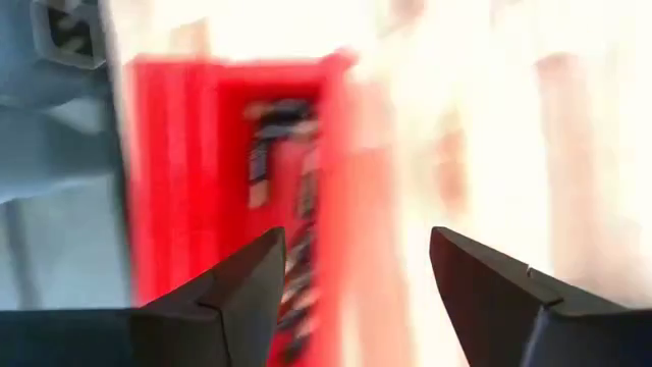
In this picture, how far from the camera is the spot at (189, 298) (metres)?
0.062 metres
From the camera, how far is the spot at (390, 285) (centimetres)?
24.1 centimetres
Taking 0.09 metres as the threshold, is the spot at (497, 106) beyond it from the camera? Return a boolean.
true
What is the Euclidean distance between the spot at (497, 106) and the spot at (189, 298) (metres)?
0.213 metres
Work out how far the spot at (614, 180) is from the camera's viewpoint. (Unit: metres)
0.199 metres
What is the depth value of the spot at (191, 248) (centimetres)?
21.0 centimetres
